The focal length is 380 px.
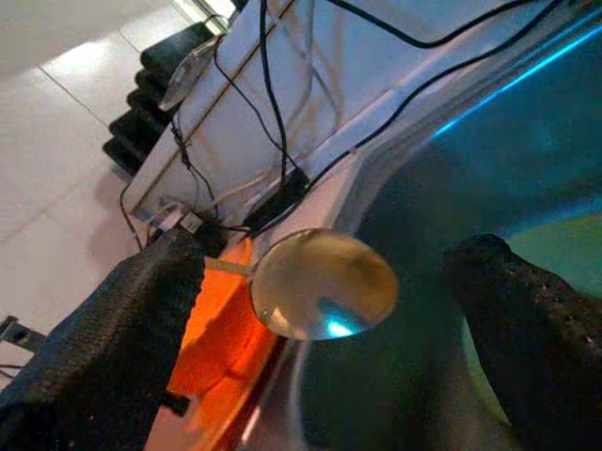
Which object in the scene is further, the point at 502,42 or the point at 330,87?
the point at 330,87

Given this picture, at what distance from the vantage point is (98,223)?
88.0 cm

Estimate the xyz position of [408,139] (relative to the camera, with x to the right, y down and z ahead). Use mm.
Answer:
(125, -95, 435)

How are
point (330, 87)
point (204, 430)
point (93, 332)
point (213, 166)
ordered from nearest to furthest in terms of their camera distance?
point (93, 332)
point (204, 430)
point (330, 87)
point (213, 166)

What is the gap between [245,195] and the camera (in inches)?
29.02

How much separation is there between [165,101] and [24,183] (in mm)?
477

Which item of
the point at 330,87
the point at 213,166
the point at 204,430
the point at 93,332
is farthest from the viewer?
the point at 213,166

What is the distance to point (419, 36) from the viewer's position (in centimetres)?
42.2

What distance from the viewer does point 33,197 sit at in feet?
2.693

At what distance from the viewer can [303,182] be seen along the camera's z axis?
614mm

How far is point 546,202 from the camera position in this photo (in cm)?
39.0

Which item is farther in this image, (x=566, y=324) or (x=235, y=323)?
(x=235, y=323)

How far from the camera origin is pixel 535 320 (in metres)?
0.068

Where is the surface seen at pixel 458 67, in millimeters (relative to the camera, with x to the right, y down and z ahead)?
(181, -177, 429)

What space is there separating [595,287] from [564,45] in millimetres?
209

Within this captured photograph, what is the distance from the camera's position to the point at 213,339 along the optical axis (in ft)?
1.051

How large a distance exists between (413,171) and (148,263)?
1.222 ft

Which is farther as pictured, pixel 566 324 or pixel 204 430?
pixel 204 430

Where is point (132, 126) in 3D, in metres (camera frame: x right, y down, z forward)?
(-0.362, -0.205, 0.808)

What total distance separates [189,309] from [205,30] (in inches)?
31.59

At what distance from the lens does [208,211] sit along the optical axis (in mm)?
811

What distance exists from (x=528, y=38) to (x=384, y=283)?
33.9 centimetres

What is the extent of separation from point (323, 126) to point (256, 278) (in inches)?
17.10
